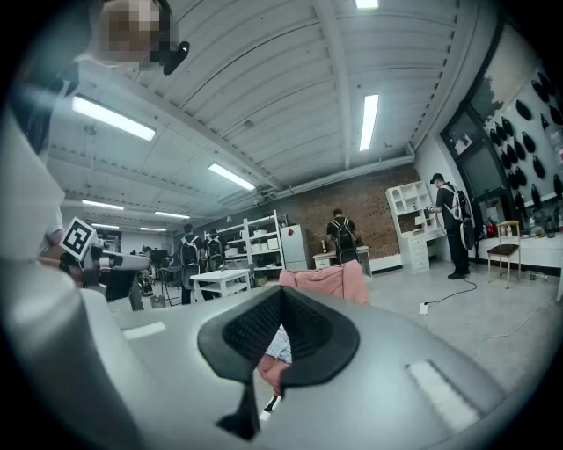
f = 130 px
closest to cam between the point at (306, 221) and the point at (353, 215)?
the point at (353, 215)
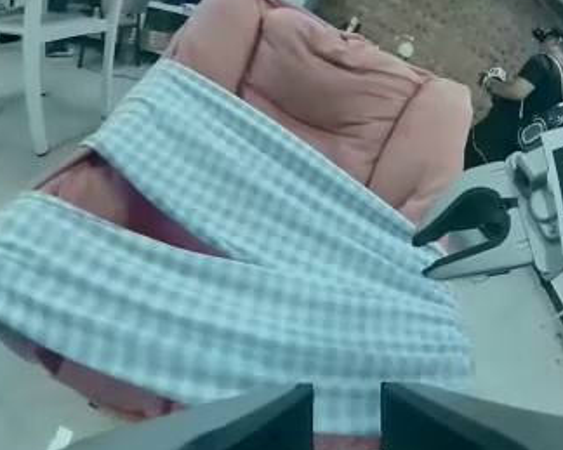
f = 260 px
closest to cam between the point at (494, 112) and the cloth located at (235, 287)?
the cloth located at (235, 287)
